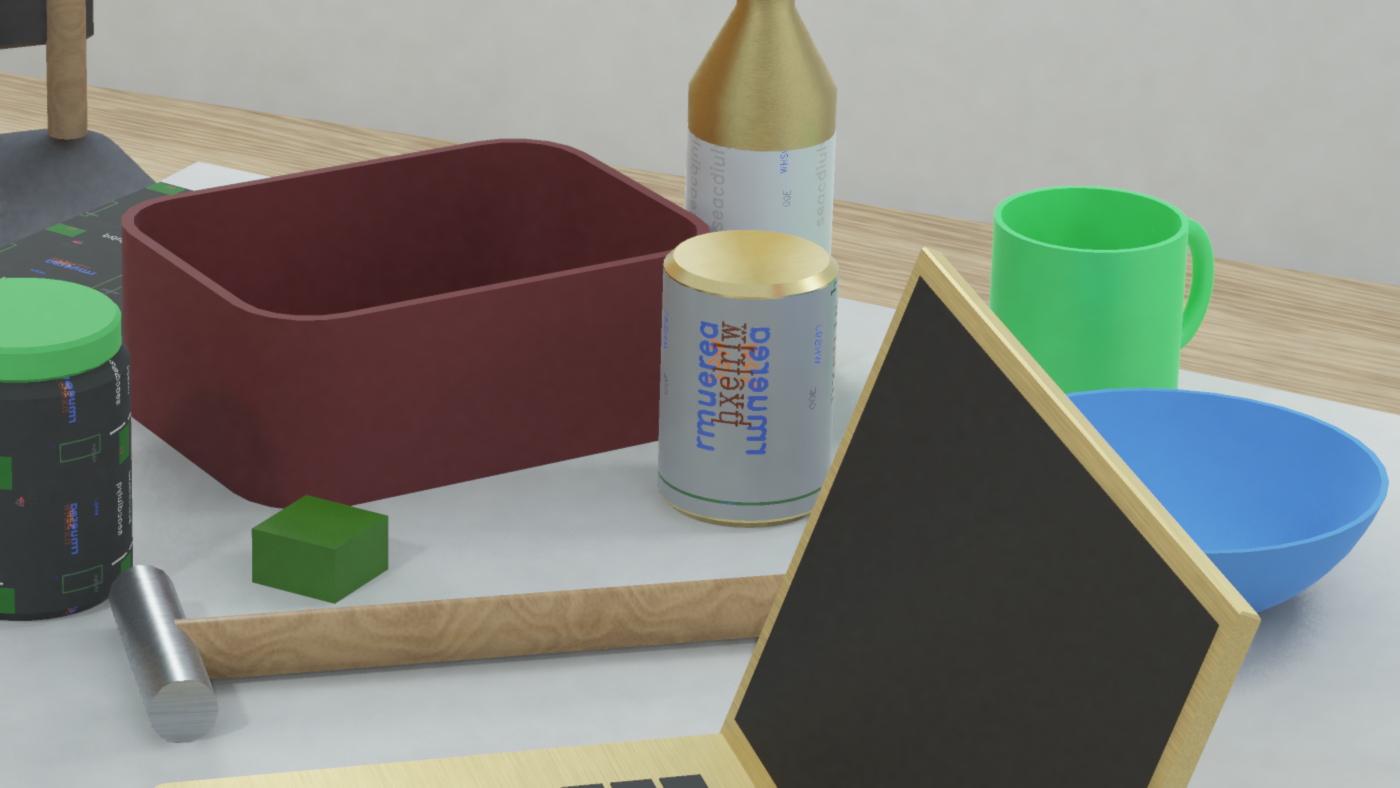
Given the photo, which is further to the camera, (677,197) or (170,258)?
(677,197)

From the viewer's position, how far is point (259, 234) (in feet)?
7.684

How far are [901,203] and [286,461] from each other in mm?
2745

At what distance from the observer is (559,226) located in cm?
240.4

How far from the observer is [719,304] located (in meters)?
2.167

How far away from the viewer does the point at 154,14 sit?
513.4 centimetres

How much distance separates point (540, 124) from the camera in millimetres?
5023

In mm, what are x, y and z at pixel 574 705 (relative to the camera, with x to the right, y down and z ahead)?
(-49, 122, 2039)

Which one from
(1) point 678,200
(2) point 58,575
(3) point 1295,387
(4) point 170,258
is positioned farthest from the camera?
(1) point 678,200

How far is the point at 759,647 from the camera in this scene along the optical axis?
6.499 ft

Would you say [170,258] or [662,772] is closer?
[662,772]

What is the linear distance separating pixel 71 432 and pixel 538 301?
25.0cm

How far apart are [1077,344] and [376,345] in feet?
1.017

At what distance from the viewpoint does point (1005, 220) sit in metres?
2.312

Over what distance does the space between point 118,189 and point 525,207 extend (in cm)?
119.0

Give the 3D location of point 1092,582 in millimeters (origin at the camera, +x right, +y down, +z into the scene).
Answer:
(131, 63, 1738)

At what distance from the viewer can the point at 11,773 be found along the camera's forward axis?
6.462ft

